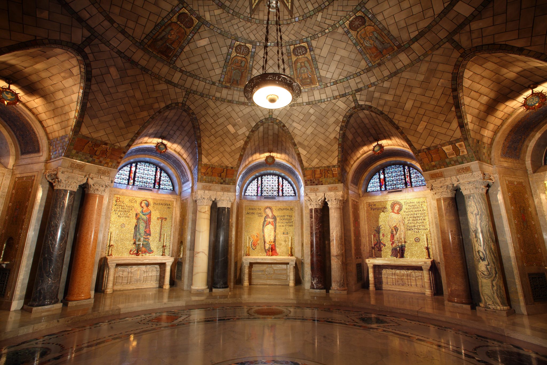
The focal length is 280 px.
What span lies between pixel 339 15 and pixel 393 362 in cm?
844

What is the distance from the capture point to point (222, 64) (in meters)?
9.27

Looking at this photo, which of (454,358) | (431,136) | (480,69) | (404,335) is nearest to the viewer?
(454,358)

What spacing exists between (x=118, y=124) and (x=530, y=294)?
42.0 ft

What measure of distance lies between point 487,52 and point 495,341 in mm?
6492

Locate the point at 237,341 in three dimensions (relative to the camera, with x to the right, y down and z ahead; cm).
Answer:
(-70, 307, 551)

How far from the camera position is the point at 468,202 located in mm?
8234

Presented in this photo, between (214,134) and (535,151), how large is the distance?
34.4 feet

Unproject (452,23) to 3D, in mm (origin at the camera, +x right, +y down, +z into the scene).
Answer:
(4339, -3843, 6895)

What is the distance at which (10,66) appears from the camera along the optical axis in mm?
7016

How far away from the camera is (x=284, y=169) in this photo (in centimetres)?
1407

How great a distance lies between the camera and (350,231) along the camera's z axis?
11820 millimetres

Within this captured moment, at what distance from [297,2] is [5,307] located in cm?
1149

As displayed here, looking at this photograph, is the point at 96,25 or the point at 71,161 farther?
the point at 71,161

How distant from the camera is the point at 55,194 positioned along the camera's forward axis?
7973 millimetres

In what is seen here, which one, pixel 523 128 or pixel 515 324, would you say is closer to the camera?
pixel 515 324

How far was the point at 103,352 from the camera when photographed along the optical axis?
4.88 metres

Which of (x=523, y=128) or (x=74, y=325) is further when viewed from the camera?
(x=523, y=128)

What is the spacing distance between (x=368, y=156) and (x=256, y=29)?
683cm

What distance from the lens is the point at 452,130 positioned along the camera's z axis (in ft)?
27.5

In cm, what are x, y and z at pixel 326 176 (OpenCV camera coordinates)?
(210, -23, 1123)

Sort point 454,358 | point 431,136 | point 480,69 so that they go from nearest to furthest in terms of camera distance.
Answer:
1. point 454,358
2. point 480,69
3. point 431,136

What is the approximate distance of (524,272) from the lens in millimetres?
7719
